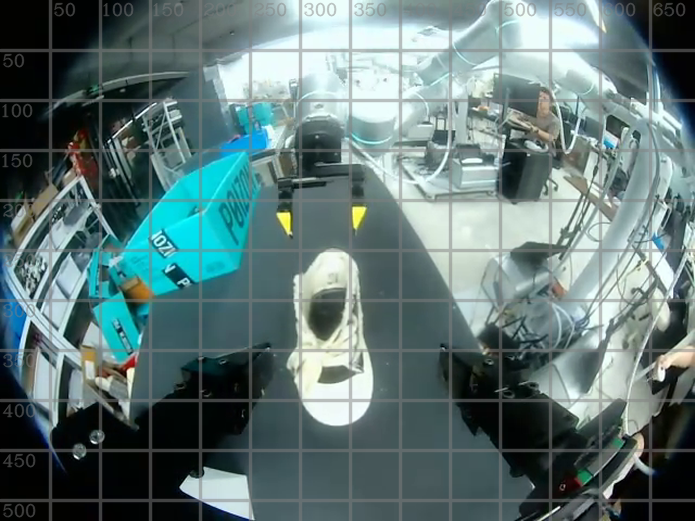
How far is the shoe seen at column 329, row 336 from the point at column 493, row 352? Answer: 91.3 cm.
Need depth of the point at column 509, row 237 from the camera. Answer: 144.8 cm.
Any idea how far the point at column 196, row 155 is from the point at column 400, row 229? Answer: 157.4 cm.
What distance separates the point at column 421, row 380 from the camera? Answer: 26.9 cm.
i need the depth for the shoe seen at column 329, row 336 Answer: 25.6 cm.
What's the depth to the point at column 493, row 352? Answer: 83.2 cm.
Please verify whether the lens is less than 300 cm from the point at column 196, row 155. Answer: Yes.
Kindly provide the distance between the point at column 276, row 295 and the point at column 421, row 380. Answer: 28.1 cm.
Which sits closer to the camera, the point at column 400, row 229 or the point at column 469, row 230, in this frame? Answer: The point at column 400, row 229.
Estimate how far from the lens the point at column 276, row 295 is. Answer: 39.8 cm.
